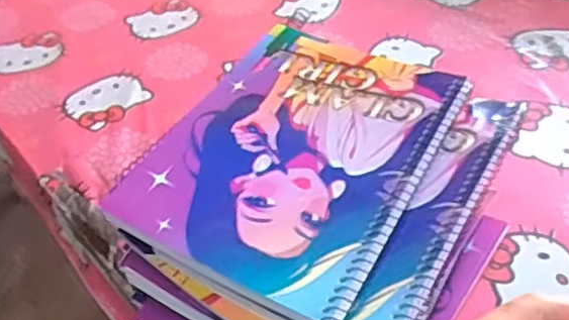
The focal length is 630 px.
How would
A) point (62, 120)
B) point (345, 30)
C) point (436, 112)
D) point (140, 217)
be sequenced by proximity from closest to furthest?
point (140, 217), point (436, 112), point (62, 120), point (345, 30)

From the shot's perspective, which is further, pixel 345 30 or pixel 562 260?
pixel 345 30

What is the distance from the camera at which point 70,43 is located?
0.696 m

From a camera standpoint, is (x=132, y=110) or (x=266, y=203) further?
(x=132, y=110)

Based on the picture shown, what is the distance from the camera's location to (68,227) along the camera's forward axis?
20.67 inches

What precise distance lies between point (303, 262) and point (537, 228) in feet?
0.712

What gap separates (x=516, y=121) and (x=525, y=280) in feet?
0.378

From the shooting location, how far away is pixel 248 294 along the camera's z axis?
1.086ft

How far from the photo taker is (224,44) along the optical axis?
68.7cm

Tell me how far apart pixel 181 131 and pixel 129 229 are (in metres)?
0.073

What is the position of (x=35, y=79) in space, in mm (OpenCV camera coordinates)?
(-256, -83, 655)

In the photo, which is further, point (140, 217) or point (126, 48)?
point (126, 48)

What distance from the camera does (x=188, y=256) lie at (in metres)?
0.348

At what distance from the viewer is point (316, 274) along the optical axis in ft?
1.082

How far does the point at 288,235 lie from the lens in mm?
346

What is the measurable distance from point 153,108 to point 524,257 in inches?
14.13

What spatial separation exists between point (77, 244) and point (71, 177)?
5.7 centimetres

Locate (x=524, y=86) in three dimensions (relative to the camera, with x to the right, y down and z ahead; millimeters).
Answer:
(222, -68, 584)

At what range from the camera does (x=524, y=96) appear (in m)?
0.575

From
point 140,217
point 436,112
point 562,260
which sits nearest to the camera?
point 140,217

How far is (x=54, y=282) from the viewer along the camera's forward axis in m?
1.642

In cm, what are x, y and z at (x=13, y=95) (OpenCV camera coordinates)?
(-26.9, -6.4, 63.1)

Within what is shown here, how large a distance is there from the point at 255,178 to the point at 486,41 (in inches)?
14.65
